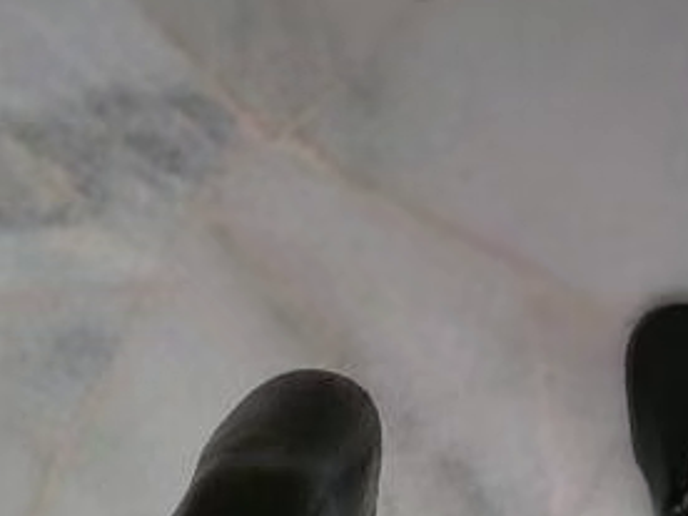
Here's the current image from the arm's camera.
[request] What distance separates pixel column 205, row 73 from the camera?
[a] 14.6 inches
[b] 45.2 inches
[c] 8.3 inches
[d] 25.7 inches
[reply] d
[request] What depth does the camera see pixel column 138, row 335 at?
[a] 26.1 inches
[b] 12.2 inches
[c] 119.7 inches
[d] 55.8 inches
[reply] a
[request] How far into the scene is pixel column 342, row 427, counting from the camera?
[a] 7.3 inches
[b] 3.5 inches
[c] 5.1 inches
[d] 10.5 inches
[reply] b
